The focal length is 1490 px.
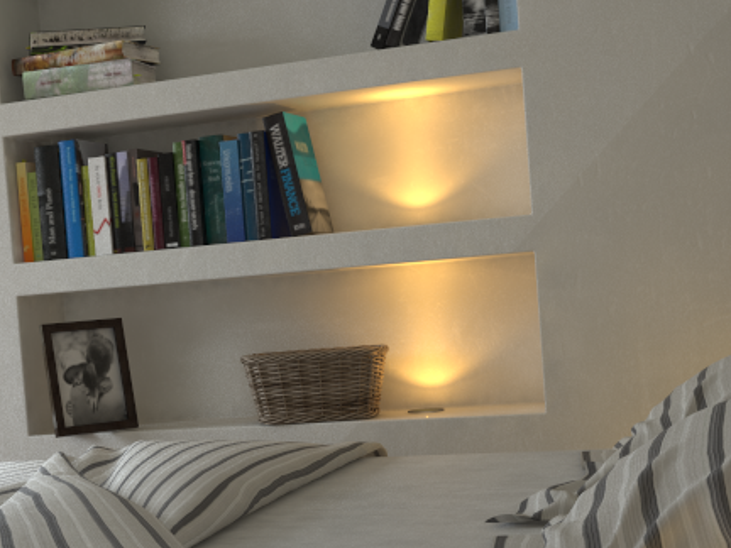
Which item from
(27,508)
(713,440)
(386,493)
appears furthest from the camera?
(386,493)

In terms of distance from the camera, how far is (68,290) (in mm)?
2916

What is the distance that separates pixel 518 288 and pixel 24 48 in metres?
1.13

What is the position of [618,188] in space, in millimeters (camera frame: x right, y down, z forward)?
(428, -143, 2628)

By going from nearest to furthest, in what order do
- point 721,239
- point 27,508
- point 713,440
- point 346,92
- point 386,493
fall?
point 713,440, point 27,508, point 386,493, point 721,239, point 346,92

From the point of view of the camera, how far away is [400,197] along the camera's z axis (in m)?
2.94

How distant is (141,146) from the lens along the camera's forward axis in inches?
122

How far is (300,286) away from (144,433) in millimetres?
432

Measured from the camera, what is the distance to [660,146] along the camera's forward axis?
261cm

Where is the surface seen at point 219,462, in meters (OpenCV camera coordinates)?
(-0.18, 0.23, 1.79)

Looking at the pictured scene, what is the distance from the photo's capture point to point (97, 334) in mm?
2928

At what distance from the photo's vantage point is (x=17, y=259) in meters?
2.96

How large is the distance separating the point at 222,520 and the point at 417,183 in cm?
145

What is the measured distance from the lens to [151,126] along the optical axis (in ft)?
9.85

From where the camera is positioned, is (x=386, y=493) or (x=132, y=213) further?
(x=132, y=213)

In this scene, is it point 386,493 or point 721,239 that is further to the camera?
point 721,239

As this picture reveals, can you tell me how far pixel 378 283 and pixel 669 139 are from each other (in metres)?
0.64

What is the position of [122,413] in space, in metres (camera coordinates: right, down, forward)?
(-0.48, 0.28, 2.92)

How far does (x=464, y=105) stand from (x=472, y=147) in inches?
3.2

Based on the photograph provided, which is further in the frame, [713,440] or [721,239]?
[721,239]

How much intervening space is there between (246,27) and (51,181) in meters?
0.50

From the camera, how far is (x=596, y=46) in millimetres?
2635

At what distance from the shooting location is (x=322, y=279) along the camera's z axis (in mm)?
2985
